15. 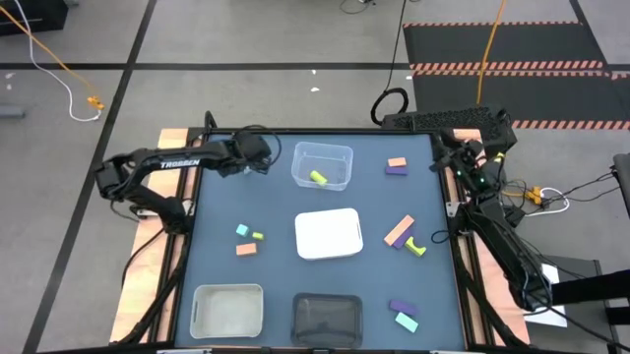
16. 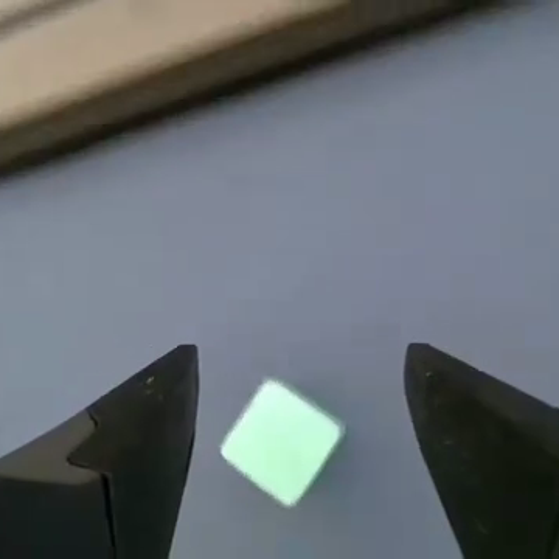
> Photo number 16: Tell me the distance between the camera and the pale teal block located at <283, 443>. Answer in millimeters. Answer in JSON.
{"value_mm": 162}
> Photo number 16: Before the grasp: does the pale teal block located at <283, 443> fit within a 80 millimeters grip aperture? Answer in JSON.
{"value": true}
